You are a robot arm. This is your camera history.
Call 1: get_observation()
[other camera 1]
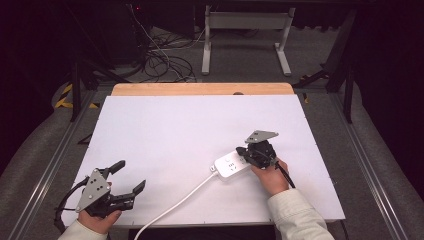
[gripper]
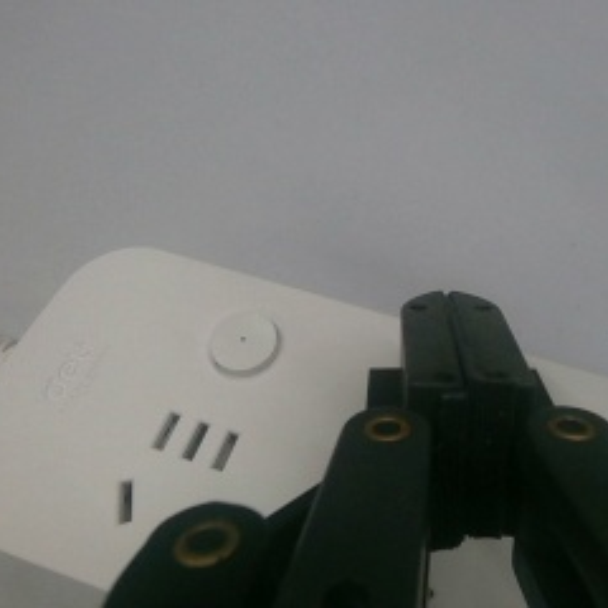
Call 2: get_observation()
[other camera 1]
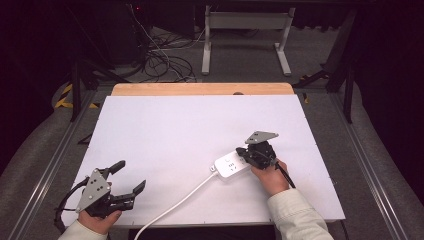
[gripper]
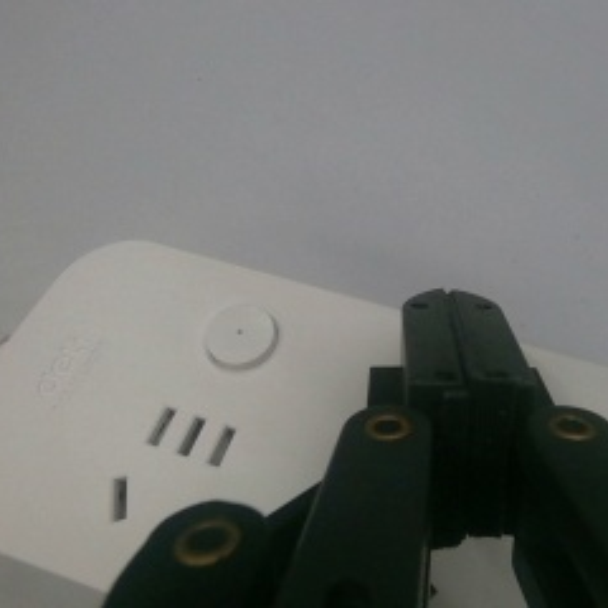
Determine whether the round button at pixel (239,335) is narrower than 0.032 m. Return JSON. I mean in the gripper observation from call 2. {"result": true}
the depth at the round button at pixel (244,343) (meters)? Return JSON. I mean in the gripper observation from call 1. {"result_m": 0.116}
